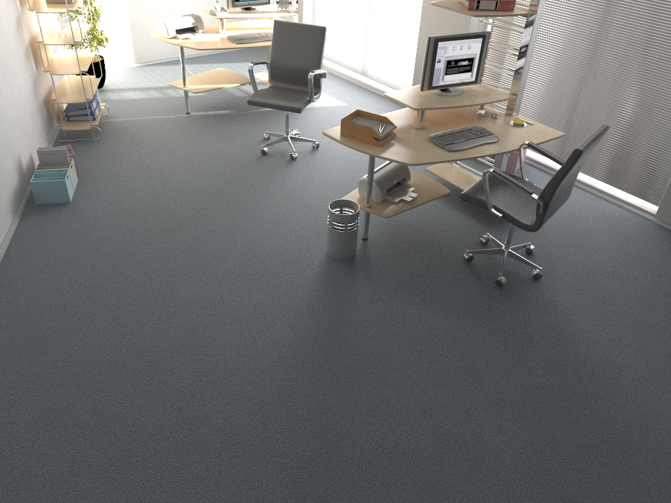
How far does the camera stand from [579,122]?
16.2ft

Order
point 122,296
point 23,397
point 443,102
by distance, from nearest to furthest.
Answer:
point 23,397 < point 122,296 < point 443,102

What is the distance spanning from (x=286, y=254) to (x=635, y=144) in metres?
2.93

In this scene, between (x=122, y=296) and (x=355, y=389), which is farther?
(x=122, y=296)

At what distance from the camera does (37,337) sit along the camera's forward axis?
3.25 metres

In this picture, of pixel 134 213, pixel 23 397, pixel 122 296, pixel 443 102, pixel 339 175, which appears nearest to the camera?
pixel 23 397

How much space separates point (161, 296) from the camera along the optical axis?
3.59 metres

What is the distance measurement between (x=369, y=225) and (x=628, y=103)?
2273 millimetres

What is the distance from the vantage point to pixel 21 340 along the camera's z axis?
322 cm

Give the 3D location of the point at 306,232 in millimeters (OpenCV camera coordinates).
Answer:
(-213, -137, 4254)

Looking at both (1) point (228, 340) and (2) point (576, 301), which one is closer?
(1) point (228, 340)

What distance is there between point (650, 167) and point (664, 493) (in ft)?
9.26

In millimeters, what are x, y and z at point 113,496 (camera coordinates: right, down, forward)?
(-954, 1053, 2493)

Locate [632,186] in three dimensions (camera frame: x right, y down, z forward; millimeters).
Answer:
(2433, -535, 4768)

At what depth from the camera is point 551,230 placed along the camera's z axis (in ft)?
14.6

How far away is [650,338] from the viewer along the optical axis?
348 centimetres

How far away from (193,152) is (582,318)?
3.52m

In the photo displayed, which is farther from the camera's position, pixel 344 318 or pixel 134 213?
pixel 134 213

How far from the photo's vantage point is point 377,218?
4465 mm

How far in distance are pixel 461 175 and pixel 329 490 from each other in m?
3.02

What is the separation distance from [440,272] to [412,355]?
0.85 metres

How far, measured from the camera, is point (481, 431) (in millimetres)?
2869

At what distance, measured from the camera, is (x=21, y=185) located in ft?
14.5
